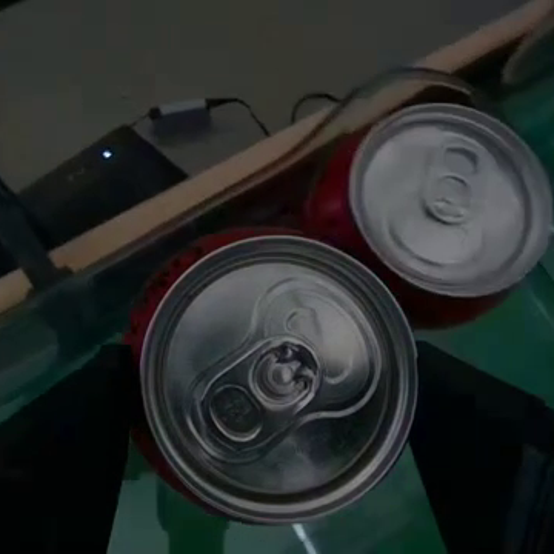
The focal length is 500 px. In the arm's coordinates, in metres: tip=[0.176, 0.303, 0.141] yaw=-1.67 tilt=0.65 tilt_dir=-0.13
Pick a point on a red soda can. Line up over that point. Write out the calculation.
Red soda can: at (279, 377)
Going straight down, the gripper lands at: (254, 368)
Error right in the picture: about 0.002 m
Error up in the picture: about -0.004 m
Picture right, in the arm's axes = (cos(yaw), sin(yaw)) = (cos(-1.67), sin(-1.67)) = (-0.099, -0.995)
Picture up, in the arm's axes = (-sin(yaw), cos(yaw)) = (0.995, -0.099)
Move = error right * picture right + error up * picture up = 0.002 * (-0.099, -0.995) + (-0.004) * (0.995, -0.099) = (-0.004, -0.002) m
Goal = tip + move = (0.176, 0.303) + (-0.004, -0.002) = (0.172, 0.301) m
Length of the move = sqrt((-0.004)^2 + (-0.002)^2) = 0.004 m
Lined up before moving (within 0.02 m)? 0.004 < 0.02, so yes
